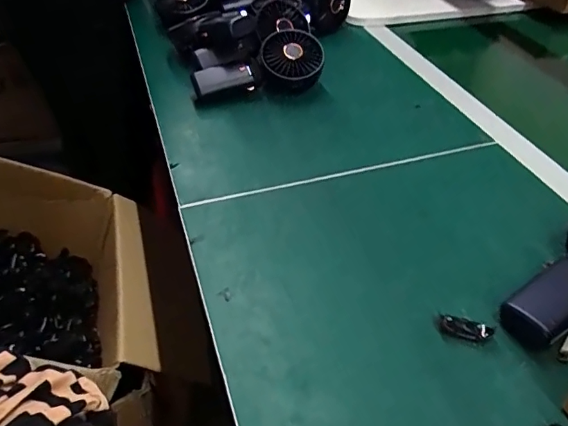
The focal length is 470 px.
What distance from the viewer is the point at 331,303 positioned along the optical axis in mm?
404

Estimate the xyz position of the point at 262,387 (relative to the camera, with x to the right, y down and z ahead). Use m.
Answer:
(-0.016, 0.131, 0.354)

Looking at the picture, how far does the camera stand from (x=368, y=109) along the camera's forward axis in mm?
657

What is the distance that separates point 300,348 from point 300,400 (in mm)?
42

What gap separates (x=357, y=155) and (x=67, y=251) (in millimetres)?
776

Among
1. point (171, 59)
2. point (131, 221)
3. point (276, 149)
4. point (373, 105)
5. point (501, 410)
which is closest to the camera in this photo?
point (501, 410)

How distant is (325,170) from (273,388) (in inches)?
10.73

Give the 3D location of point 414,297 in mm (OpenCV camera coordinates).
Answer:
(115, 74, 412)

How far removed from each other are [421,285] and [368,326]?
74mm

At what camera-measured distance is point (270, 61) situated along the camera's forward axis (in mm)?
671

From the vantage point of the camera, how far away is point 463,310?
0.403 metres

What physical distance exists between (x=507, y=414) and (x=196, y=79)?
55.5 centimetres

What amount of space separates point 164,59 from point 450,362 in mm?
701

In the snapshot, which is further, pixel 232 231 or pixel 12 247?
pixel 12 247

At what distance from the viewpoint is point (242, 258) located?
0.448m

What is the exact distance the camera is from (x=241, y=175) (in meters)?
0.547

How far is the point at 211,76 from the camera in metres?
0.677

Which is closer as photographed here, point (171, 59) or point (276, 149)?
point (276, 149)

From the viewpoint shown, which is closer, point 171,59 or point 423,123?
point 423,123

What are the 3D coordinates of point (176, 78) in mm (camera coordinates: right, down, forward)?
(-177, -222, 779)

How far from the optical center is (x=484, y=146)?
0.595 meters

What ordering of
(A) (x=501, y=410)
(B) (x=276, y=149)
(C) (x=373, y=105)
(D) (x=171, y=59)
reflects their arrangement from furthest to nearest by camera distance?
1. (D) (x=171, y=59)
2. (C) (x=373, y=105)
3. (B) (x=276, y=149)
4. (A) (x=501, y=410)

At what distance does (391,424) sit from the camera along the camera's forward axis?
335mm
